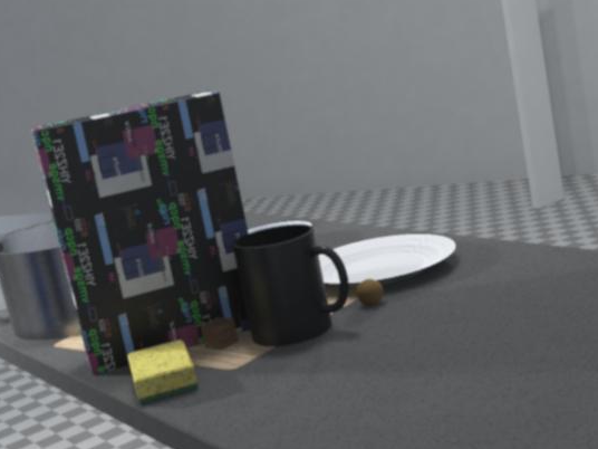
Relative to the camera, the sponge seen at column 162, row 372 sits at a depth of 0.980 meters.
The camera depth at the mug seen at column 286, row 284 is 1.053 meters.
The range from the camera to point column 338, row 270 is 1.054 meters.
The box seen at column 146, row 223 appears at a camera distance of 1.088 meters.
The plate seen at column 387, row 258 is at a depth of 1.311 meters.
